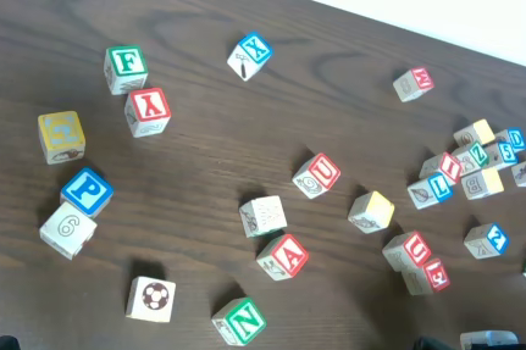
Query: Horizontally speaking, is the yellow block @ [60, 129] between the pale block @ [372, 209] and the right edge of the image?
Result: no
Query: After turning the image a quarter turn counterclockwise, would the blue-marked block @ [88, 190] sit above or below the pale block @ [372, 209]?
Result: below
